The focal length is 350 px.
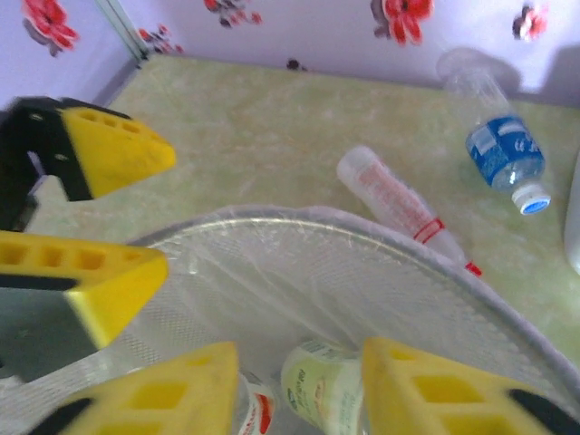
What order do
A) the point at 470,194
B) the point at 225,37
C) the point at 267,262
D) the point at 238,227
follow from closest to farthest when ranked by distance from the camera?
the point at 238,227
the point at 267,262
the point at 470,194
the point at 225,37

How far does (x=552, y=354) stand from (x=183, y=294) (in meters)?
0.170

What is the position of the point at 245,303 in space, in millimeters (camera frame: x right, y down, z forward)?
(-29, 52, 216)

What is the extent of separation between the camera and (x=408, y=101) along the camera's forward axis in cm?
53.9

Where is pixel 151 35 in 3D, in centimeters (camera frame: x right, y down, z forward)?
(-31.0, -40.2, 77.1)

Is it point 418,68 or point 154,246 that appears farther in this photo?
point 418,68

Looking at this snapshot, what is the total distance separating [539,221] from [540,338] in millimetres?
362

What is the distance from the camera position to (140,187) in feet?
1.909

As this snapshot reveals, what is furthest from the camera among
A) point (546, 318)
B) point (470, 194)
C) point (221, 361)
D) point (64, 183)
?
point (470, 194)

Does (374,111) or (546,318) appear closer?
(546,318)

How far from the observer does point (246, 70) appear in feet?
2.203

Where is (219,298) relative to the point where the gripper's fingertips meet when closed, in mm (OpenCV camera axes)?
(-45, 12, 118)

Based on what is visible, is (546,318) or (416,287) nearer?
(416,287)

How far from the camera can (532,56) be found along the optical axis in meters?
0.462

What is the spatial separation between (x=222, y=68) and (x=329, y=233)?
2.098ft

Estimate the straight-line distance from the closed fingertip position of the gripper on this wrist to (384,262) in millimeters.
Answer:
65

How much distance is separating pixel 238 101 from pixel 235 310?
0.495 m

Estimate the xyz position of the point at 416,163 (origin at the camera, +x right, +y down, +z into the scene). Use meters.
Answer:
(0.169, -0.075, 0.482)

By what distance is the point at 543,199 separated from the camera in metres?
0.372

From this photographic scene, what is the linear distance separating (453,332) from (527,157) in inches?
13.07

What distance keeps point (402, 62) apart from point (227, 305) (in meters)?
0.501

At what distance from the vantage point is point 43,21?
65.1cm

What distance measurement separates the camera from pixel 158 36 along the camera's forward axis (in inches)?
30.08

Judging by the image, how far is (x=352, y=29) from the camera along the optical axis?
0.545 meters

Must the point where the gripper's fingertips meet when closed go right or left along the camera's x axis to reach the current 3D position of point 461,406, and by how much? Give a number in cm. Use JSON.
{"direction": "right", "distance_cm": 2.7}

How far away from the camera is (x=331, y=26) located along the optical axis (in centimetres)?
55.9

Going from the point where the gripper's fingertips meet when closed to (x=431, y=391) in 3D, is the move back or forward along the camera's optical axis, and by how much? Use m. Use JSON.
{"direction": "back", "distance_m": 0.022}
